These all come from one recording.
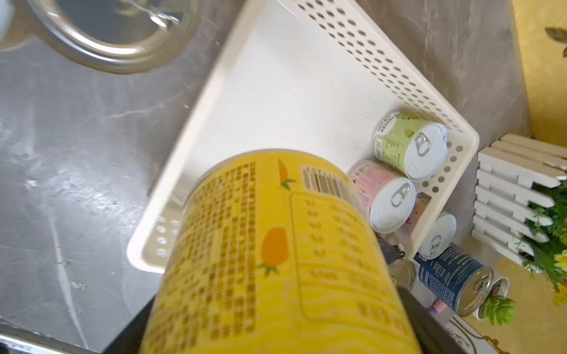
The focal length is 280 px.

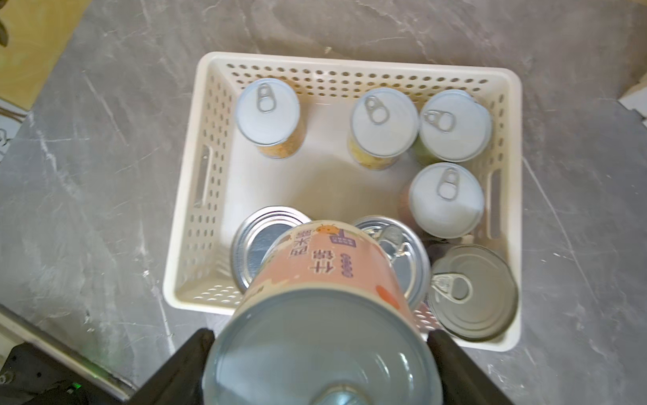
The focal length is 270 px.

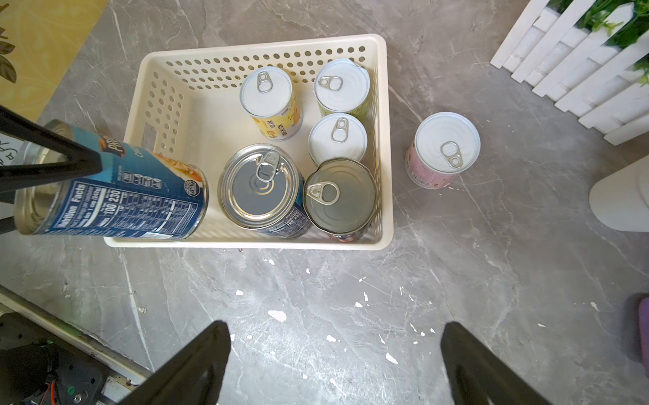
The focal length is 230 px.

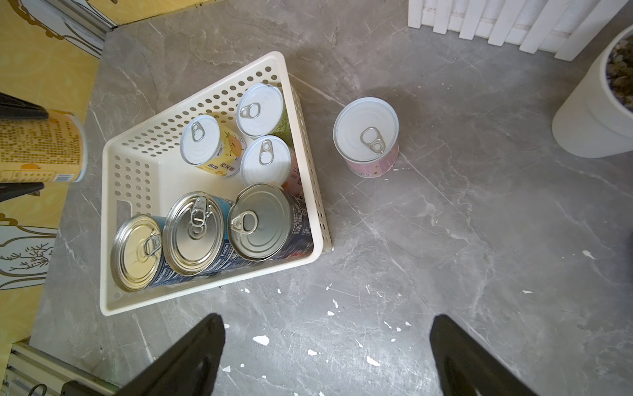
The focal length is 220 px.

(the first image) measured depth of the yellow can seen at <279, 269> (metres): 0.061
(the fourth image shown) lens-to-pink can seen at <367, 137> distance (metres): 0.256
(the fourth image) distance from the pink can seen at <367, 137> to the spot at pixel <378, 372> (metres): 0.261
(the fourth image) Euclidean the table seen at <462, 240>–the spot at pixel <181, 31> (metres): 0.658
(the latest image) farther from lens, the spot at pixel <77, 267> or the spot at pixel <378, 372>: spot at pixel <77, 267>
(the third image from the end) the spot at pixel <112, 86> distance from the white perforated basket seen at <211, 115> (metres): 0.195
